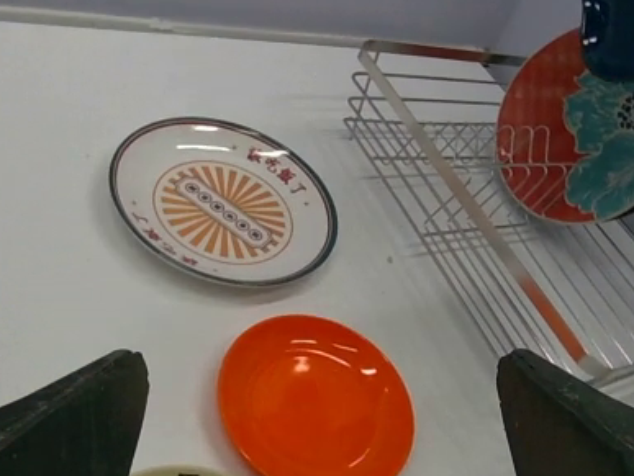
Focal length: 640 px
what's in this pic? A few plates sit on a white surface next to a metal wire dish rack holding another plate, with the gripper's dark fingers at the bottom corners.
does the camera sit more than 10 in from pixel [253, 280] Yep
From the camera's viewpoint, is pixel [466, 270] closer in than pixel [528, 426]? Nope
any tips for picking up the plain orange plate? Grip it by the rim and keep it level, since the glossy surface could be slippery.
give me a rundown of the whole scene The view looks down on a white surface with a plain orange plate and a white patterned plate with a dark rim, plus the edge of another pale item at the bottom. On the right, a metal wire rack holds a red plate with a teal flower, and a dark blue object pokes in at the top right corner. Two black gripper fingers reach in from the lower left and right.
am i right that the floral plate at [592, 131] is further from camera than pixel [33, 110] Yep
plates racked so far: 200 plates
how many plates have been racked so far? 200 plates have been racked so far.
